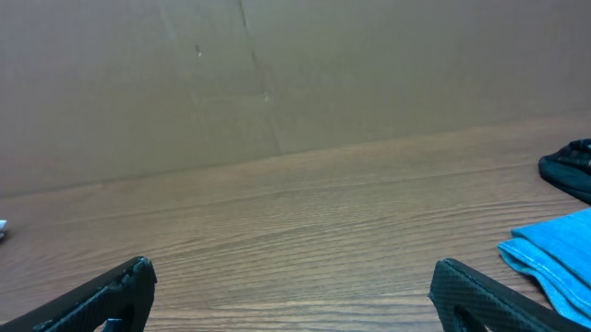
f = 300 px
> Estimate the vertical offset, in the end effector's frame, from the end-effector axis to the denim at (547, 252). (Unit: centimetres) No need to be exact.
11 down
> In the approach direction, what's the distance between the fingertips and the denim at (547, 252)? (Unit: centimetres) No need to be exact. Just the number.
14
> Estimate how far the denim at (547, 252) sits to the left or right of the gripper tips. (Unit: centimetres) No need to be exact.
23 right
